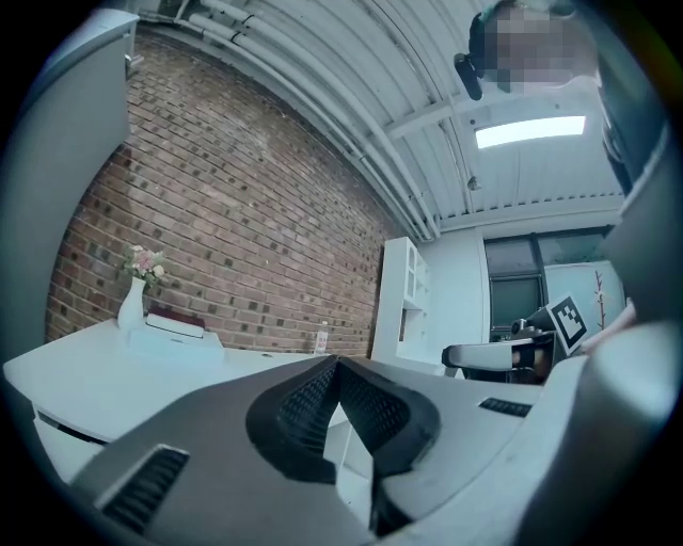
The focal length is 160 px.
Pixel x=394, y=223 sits 7.0 ft from the camera.
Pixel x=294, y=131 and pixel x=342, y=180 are 1.9 ft apart.
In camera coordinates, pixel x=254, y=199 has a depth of 2.6 ft.
